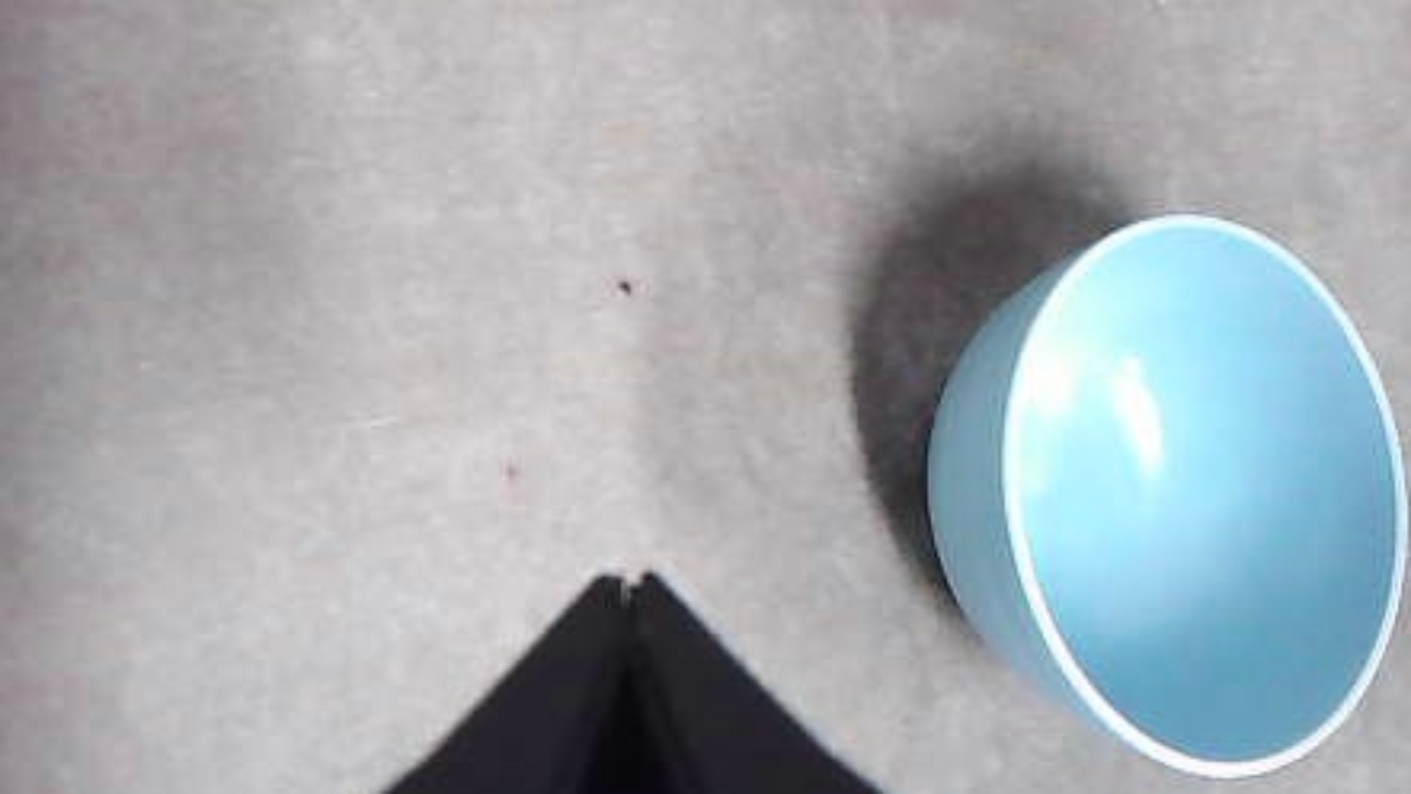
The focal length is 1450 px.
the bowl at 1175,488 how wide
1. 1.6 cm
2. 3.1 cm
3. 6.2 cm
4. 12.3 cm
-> 4
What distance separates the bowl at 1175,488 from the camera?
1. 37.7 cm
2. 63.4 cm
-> 1
